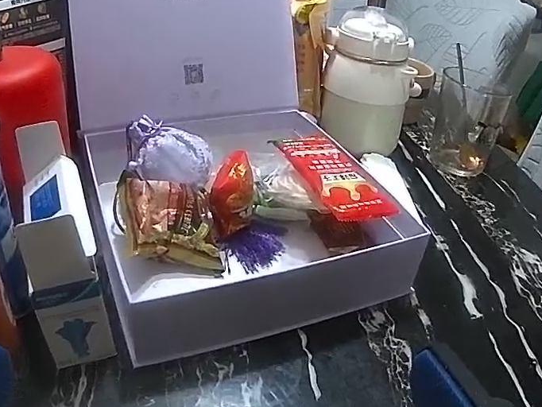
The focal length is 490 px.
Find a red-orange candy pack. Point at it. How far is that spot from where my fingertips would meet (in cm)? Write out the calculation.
Where the fingertips would meet: pixel (205, 329), depth ≈ 13.1 cm
Red-orange candy pack: pixel (235, 186), depth ≈ 37.7 cm
Forward = object depth − fingertip depth = 37.7 − 13.1 = 24.6 cm
Right of the fingertips ≈ 2.3 cm
Down from the fingertips ≈ -4.7 cm
Total distance = √(forward² + right² + down²) = √(24.6² + 2.3² + (-4.7)²) = 25.2 cm
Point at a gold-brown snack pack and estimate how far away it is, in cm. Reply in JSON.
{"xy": [174, 222], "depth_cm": 36.5}
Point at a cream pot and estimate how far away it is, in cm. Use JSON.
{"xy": [369, 87], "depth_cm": 47.2}
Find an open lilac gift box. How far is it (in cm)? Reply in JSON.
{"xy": [273, 293], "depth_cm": 30.4}
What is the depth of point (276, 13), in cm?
47.2
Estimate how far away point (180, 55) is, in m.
0.452
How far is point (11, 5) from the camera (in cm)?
38.1
